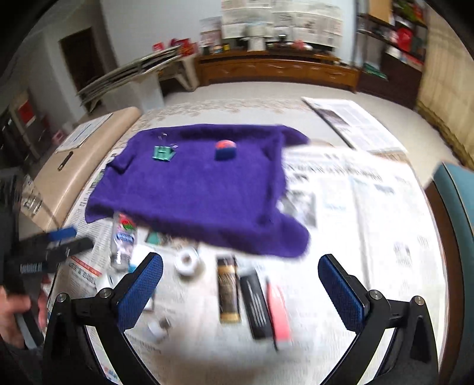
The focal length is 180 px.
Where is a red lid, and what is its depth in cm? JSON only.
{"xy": [225, 150], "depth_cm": 29.8}
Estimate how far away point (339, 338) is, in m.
0.138
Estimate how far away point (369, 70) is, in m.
1.283
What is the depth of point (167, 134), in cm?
35.4
